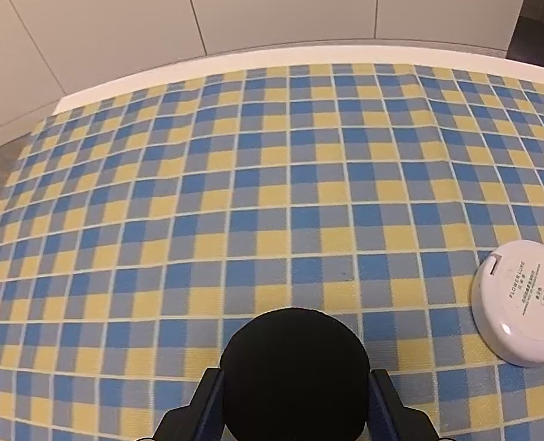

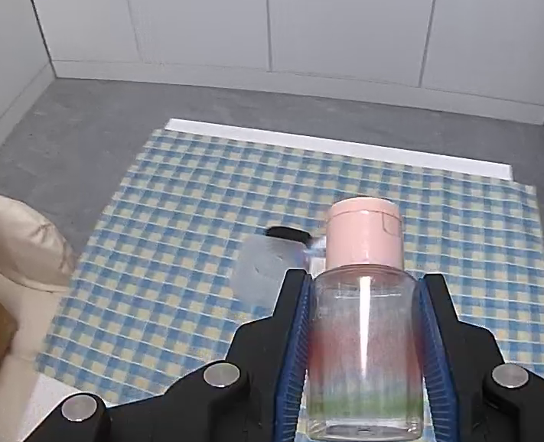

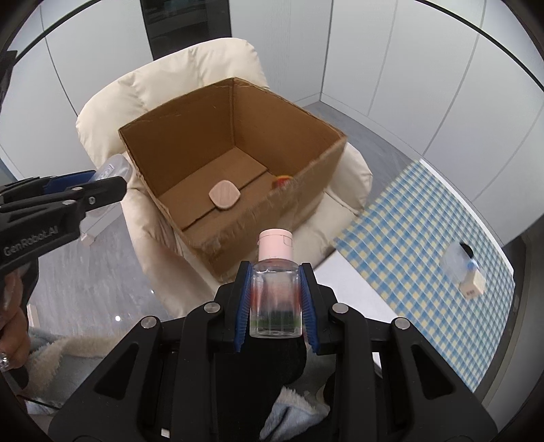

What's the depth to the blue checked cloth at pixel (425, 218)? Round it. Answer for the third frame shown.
The camera is 41 centimeters from the blue checked cloth at pixel (425, 218).
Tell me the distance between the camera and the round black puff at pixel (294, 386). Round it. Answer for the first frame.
Looks like 10 centimeters.
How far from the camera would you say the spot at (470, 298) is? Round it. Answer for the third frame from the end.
Around 14 centimeters.
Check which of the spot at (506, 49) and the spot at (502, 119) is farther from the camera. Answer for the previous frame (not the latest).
My answer is the spot at (502, 119).
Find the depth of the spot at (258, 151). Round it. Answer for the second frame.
The depth is 69 centimeters.
